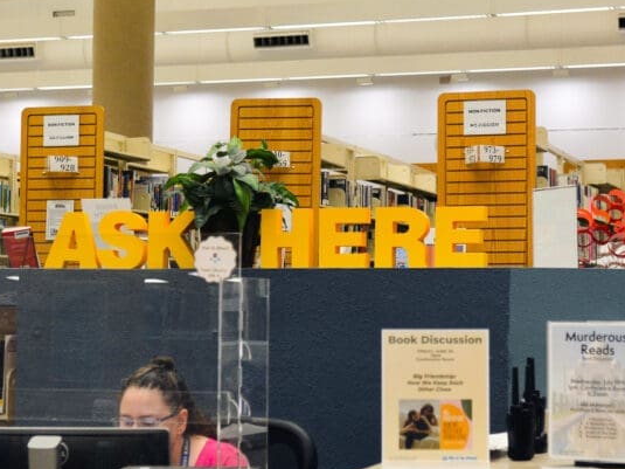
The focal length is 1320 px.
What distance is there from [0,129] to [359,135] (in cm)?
454

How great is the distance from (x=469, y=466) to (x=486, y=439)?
0.06 m

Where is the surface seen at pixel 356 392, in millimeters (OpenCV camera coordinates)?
(138, 491, 4102)

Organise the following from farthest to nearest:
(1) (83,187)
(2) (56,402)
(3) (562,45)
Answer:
(3) (562,45), (1) (83,187), (2) (56,402)

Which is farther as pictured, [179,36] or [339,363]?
[179,36]

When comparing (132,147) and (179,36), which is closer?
(132,147)

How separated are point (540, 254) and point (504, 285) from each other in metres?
0.27

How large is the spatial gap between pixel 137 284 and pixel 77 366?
22cm

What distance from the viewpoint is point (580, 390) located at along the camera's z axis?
7.93 feet

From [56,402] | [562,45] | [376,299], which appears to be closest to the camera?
[56,402]

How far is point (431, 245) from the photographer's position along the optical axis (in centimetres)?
478

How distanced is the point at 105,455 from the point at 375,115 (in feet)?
40.0

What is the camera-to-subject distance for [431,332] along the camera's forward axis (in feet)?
8.12

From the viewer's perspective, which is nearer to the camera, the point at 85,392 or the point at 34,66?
the point at 85,392

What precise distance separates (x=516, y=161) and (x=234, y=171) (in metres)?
3.15

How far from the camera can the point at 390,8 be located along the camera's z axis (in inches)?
426

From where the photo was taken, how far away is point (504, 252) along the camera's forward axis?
7.36 m

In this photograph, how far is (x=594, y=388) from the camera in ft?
7.90

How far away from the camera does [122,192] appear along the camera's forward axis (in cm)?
962

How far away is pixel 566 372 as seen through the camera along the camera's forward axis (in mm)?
2424

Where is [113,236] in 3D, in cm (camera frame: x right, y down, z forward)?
(-67, 1, 447)

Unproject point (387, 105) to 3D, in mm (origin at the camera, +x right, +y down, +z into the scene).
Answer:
(836, -1436, 14724)

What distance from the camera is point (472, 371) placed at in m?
2.45
